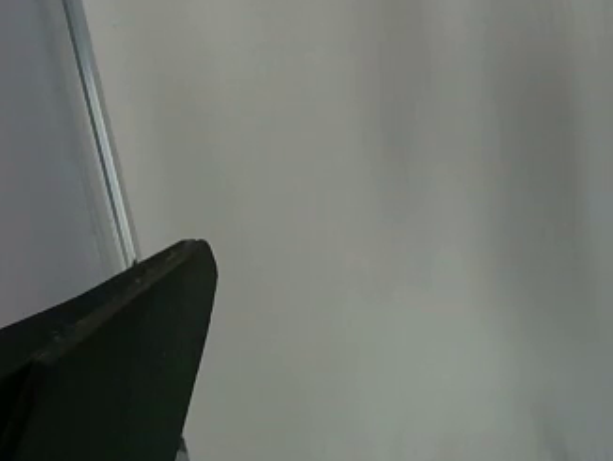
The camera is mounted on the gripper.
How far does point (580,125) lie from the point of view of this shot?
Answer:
Approximately 21.8 cm.
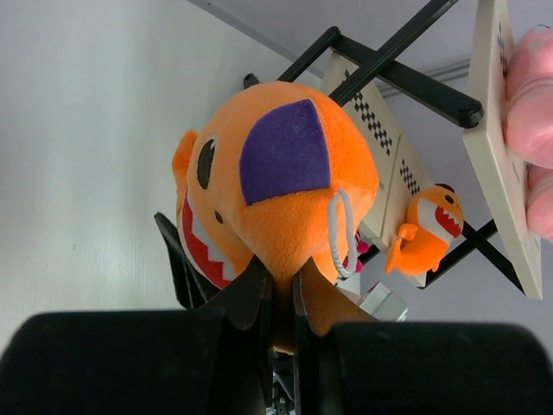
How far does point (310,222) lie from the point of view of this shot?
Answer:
Approximately 11.2 cm.
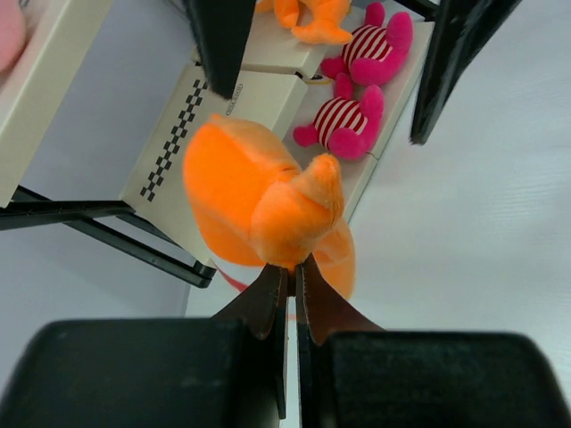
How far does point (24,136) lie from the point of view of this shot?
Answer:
Approximately 22.0 cm.
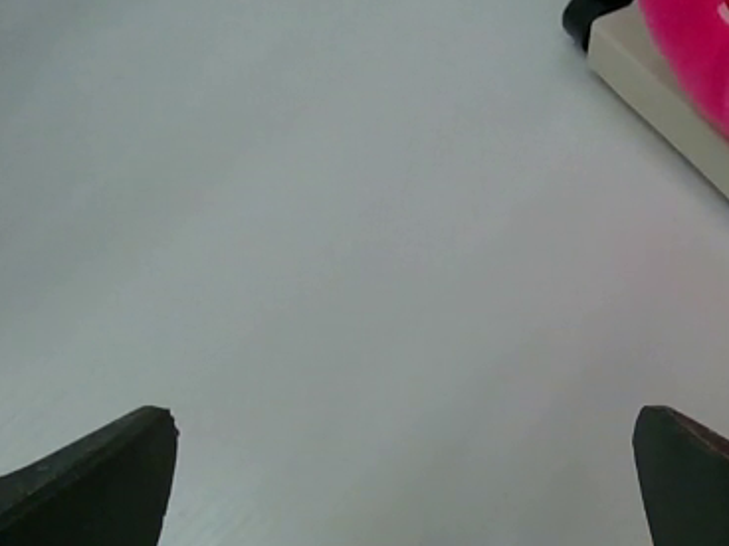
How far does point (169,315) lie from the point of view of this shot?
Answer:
Approximately 31.9 cm.
